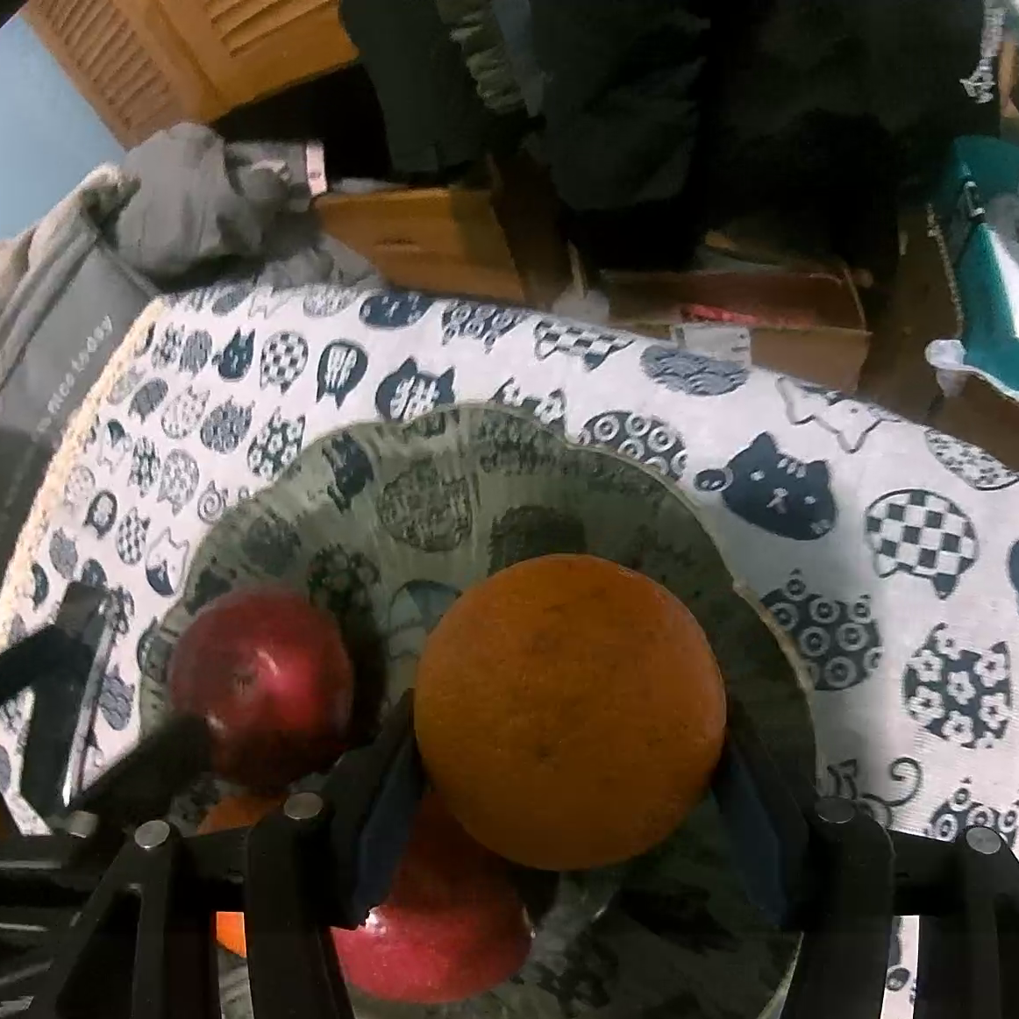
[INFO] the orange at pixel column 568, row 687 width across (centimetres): 5.8
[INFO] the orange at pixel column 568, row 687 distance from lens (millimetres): 89
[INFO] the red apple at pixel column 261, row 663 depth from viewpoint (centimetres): 14.8
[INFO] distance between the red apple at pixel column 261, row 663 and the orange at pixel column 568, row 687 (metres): 0.113
